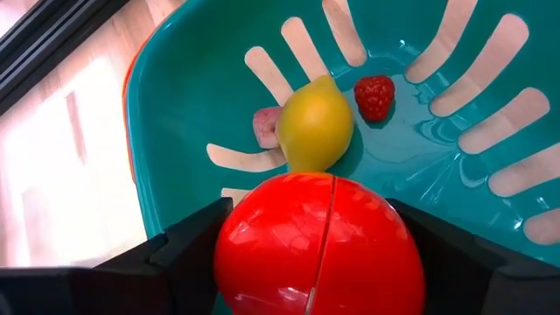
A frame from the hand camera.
Could you tell me the width of the small raspberry?
Answer: 2.1 cm
Am I right that the yellow lemon is wider than 2.3 cm?
Answer: yes
Need the farther of the big red fruit and the yellow lemon from the camera.
Answer: the yellow lemon
What's the distance from my viewpoint to the small raspberry?
Answer: 15.6 cm
